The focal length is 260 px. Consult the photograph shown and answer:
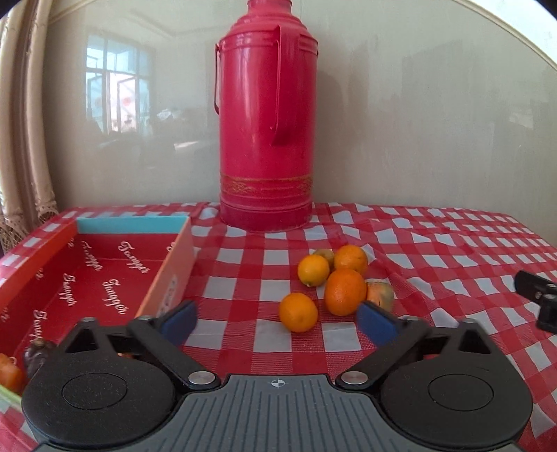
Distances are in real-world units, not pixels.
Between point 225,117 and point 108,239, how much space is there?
22.8 cm

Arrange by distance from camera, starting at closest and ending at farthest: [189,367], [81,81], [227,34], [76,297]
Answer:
1. [189,367]
2. [76,297]
3. [227,34]
4. [81,81]

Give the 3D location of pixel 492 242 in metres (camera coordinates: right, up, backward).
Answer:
(0.397, -0.004, -0.362)

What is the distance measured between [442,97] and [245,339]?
58.9cm

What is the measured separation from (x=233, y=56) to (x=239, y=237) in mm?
254

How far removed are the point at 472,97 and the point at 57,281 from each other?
82.5 cm

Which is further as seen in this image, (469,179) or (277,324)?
(469,179)

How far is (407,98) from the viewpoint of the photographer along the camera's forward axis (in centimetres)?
42.7

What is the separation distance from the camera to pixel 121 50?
0.366 meters

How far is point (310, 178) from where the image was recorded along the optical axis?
0.390 metres

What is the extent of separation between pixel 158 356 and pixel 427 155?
588 millimetres

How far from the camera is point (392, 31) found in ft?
1.184

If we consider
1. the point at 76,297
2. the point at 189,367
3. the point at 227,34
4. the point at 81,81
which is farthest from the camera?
the point at 81,81

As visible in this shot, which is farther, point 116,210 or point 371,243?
point 116,210

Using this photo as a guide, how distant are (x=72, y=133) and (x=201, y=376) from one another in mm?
670

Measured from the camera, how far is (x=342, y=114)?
0.449 meters

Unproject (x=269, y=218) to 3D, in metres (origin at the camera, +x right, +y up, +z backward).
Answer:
(-0.012, 0.031, -0.369)

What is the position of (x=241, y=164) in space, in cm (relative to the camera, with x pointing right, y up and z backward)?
(-5.0, 10.4, -34.6)

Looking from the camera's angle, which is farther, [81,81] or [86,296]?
[81,81]

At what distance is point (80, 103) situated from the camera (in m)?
0.407

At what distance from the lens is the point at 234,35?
0.265 m

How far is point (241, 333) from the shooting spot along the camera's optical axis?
0.206 meters

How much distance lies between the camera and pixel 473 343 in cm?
7.2
